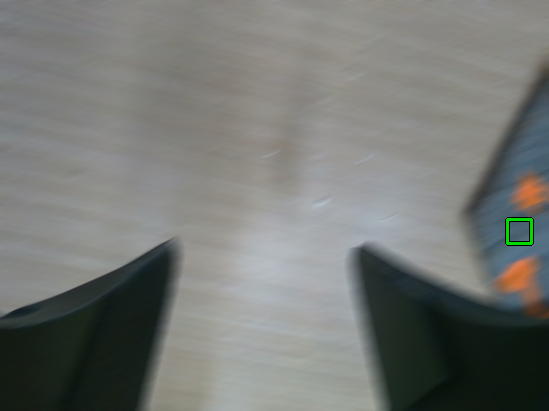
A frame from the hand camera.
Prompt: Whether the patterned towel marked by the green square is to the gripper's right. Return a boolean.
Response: True

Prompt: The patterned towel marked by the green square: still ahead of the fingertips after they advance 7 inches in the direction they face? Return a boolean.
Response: False

